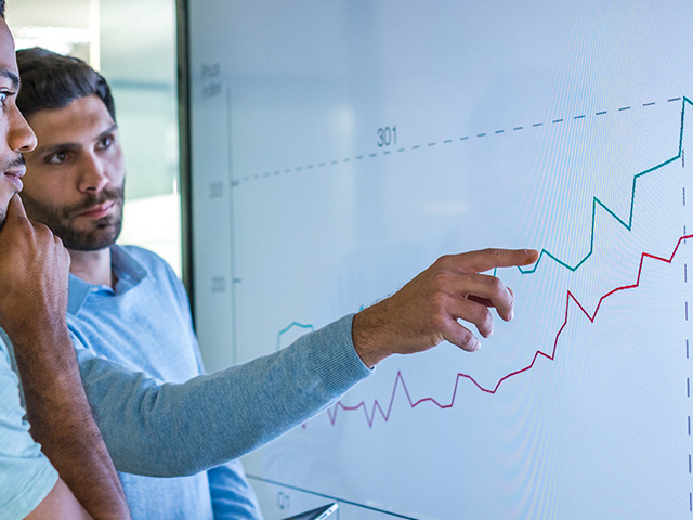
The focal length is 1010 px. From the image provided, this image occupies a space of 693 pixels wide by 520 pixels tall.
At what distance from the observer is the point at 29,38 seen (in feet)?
6.86

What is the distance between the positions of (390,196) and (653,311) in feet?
1.54

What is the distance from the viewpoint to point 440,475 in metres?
1.38

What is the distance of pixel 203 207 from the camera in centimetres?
200

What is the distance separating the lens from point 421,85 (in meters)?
1.39

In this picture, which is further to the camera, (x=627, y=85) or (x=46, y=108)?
(x=46, y=108)

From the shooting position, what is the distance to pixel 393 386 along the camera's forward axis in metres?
1.48

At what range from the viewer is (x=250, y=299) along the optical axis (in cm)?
184

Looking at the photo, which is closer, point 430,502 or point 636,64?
point 636,64

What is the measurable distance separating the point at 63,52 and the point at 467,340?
1454 millimetres

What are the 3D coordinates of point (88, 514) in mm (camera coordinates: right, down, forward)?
(-229, 225, 885)

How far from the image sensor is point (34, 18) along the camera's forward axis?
209 centimetres

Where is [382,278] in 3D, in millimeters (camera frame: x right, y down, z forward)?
(52, 27, 1474)

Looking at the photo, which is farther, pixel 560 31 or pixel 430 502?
pixel 430 502

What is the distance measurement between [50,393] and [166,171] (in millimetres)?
1033

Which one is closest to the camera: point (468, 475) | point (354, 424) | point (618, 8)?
point (618, 8)

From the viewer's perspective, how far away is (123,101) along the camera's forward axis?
213 cm

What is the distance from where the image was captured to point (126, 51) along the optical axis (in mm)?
2109

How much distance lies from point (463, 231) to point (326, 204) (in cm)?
33

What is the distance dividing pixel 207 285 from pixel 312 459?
0.48 m

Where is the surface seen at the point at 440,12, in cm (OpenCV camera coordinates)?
(12, -33, 136)

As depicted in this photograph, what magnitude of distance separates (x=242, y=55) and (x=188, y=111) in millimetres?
228

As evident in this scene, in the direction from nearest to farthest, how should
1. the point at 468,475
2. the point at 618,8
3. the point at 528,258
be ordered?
the point at 528,258 → the point at 618,8 → the point at 468,475
